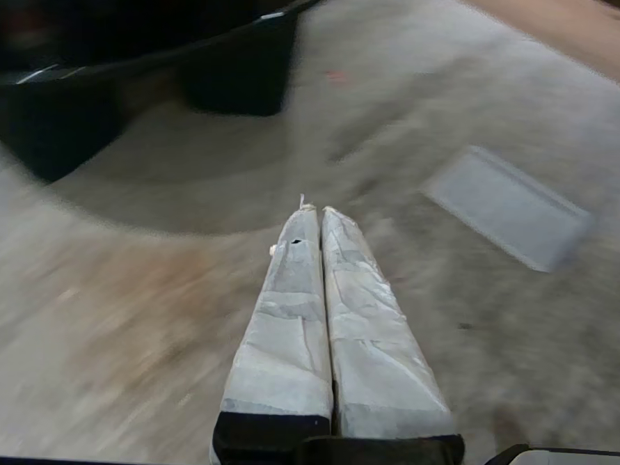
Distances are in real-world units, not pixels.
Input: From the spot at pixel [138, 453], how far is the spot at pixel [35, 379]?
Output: 21.7 cm.
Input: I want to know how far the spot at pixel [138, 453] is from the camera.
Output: 62.9 cm.
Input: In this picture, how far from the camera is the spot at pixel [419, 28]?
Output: 125.2 cm.
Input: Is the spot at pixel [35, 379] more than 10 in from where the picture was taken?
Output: Yes.
